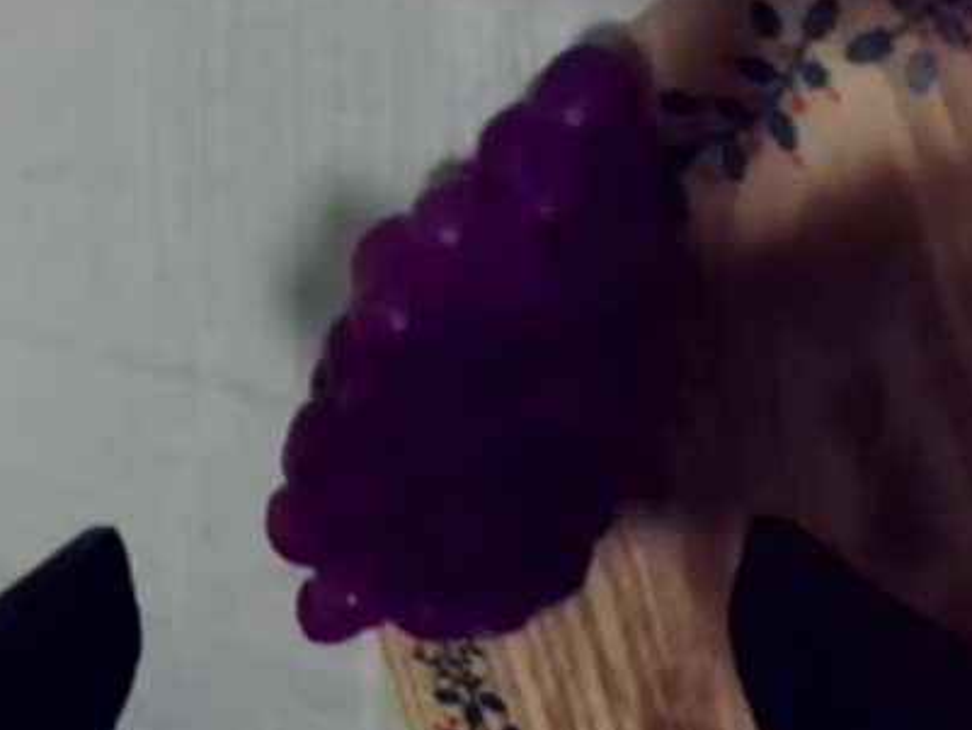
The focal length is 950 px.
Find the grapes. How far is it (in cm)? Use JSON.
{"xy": [478, 403], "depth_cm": 15.2}
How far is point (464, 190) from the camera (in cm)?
14.5
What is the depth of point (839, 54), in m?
0.15
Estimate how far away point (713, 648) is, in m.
0.20
